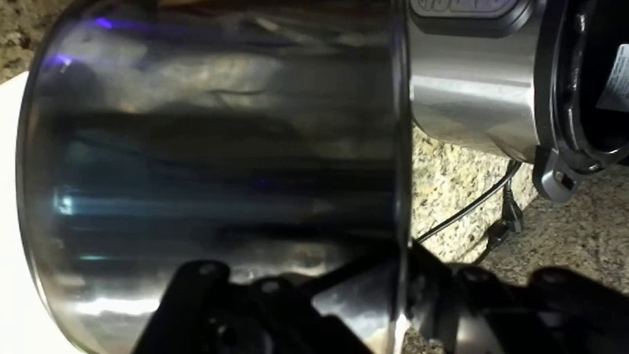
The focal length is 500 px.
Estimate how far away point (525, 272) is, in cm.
71.5
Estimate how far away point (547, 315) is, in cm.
11.3
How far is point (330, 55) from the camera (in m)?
0.143
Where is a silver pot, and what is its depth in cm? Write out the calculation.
Pixel: (214, 125)
Edge pixels: (17, 174), (409, 166)
Size in the image = sqrt((409 - 17)^2 + (174 - 166)^2) = 392 px
True size ≈ 11.5 cm
Depth = focal length * true size / size in the image = 500 * 11.5 / 392 = 14.7 cm
